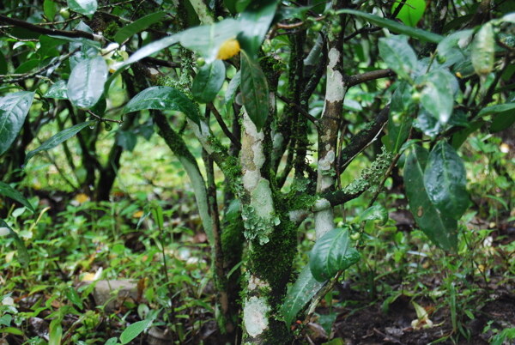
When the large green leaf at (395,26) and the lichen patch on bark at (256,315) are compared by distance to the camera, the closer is the large green leaf.
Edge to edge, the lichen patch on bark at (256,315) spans 31 millimetres.
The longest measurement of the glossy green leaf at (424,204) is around 105 millimetres.
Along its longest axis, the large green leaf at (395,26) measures 106 millimetres.
